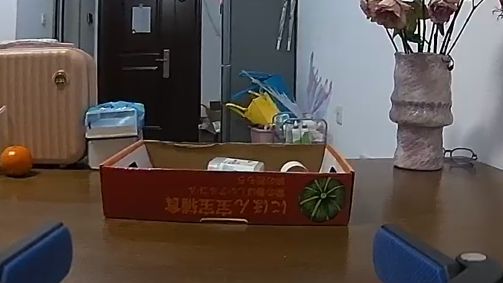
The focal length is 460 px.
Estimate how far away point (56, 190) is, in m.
0.717
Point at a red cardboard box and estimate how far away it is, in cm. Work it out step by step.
Pixel: (155, 178)
Endpoints: (100, 179), (353, 186)
Span in pixels = √((353 − 100)² + (186 − 179)²) = 253 px
True span ≈ 32.1 cm
Distance from the camera = focal length × true span ÷ span in pixels = 460 × 32.1 ÷ 253 = 58.4 cm
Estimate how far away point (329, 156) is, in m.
0.731
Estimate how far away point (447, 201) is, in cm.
65.9
